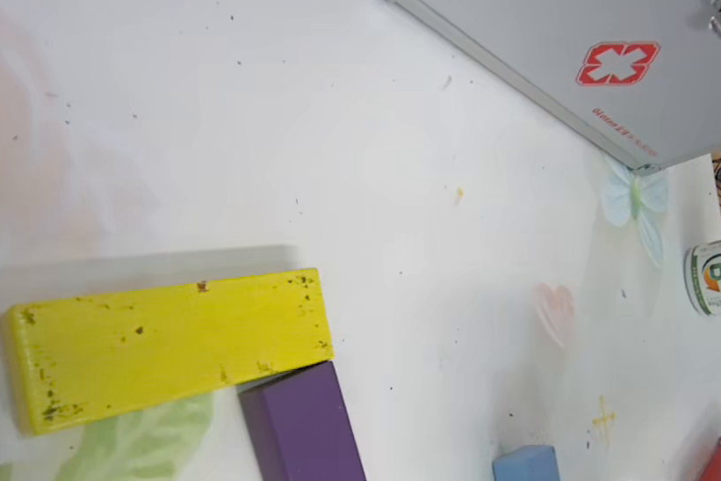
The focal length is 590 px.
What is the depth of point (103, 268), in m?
0.166
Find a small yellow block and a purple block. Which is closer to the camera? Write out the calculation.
Small yellow block: at (105, 354), depth ≈ 14.9 cm
Purple block: at (292, 410), depth ≈ 18.3 cm
Comparison: 14.9 < 18.3
Closer: small yellow block
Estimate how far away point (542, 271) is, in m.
0.313
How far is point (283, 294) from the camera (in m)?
0.186
